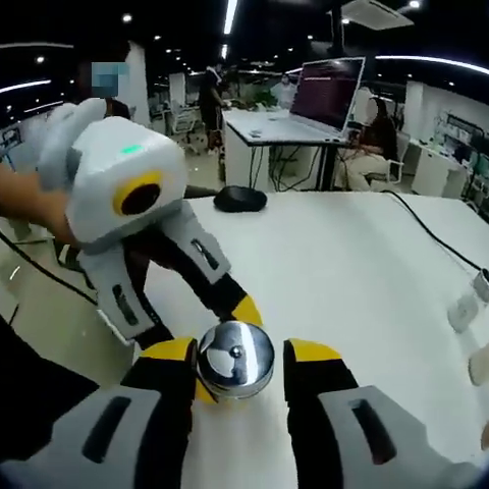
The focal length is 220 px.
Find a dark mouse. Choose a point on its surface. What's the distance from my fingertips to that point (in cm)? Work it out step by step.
Where the fingertips would meet: at (256, 331), depth: about 12.8 cm
Dark mouse: at (232, 199), depth: about 39.1 cm
Forward = object depth - fingertip depth = 39.1 - 12.8 = 26.3 cm
Right of the fingertips: about -2.2 cm
Down from the fingertips: about -13.8 cm
Distance = sqrt(forward^2 + right^2 + down^2) = sqrt(26.3^2 + (-2.2)^2 + (-13.8)^2) = 29.8 cm
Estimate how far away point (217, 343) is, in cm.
11.4
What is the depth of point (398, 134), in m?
1.517
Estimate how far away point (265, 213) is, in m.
0.392
